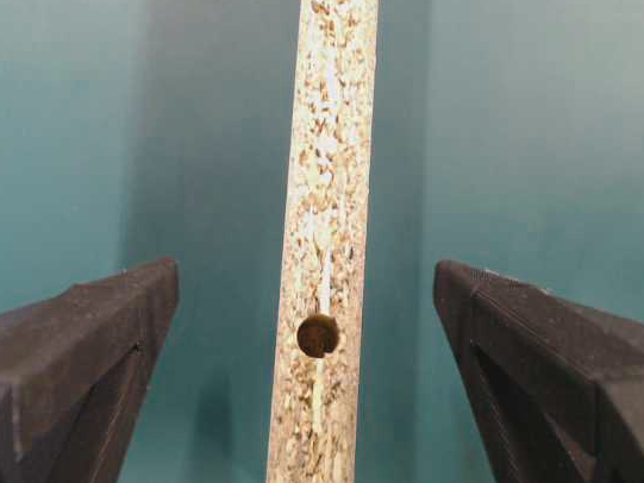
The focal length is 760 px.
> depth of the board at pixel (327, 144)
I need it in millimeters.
154 millimeters
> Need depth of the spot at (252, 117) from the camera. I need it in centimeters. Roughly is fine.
20 centimeters
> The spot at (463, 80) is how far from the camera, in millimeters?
213 millimeters
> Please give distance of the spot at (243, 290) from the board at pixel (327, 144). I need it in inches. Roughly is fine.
2 inches
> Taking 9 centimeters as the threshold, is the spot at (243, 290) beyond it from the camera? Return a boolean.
True
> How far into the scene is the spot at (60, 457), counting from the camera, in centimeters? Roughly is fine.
12 centimeters
